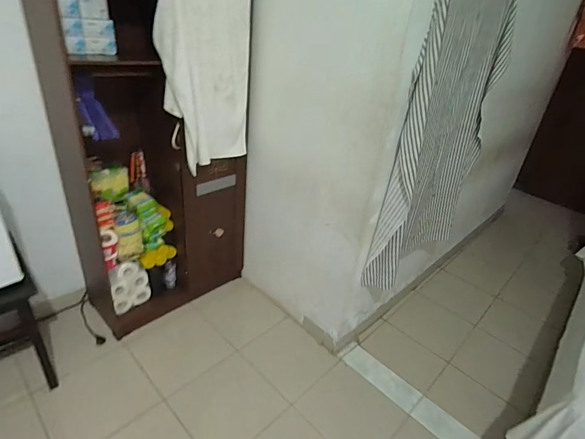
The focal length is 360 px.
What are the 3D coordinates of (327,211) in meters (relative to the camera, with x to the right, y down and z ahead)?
(0.157, -0.034, 1.566)

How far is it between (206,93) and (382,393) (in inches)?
61.54

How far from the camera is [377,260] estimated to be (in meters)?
1.610

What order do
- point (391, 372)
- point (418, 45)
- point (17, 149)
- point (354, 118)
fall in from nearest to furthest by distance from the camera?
point (418, 45) → point (354, 118) → point (17, 149) → point (391, 372)

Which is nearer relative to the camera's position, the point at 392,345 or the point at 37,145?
the point at 37,145

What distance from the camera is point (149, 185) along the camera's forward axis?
1.914 metres

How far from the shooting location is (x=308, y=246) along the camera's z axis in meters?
1.722

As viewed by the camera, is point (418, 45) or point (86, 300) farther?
point (86, 300)

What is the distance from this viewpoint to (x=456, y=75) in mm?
1391

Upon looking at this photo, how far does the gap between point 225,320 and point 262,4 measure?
1564mm

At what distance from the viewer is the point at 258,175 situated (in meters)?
1.904

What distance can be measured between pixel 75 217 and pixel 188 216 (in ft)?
1.825

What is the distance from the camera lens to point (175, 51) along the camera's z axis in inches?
53.99

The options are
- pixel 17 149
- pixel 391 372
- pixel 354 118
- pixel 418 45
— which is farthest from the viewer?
pixel 391 372

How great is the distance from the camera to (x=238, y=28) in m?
1.528

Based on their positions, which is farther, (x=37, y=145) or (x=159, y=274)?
(x=159, y=274)

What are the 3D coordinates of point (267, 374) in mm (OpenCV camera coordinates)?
(-119, 758, 1770)

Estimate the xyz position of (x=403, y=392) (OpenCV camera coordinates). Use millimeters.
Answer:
(524, 816, 1690)

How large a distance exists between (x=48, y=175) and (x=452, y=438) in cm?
215.5

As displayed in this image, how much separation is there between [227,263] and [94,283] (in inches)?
27.06

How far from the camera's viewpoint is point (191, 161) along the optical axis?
156.9 cm

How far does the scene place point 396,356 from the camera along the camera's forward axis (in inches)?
75.14

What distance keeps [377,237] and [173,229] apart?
1.016m
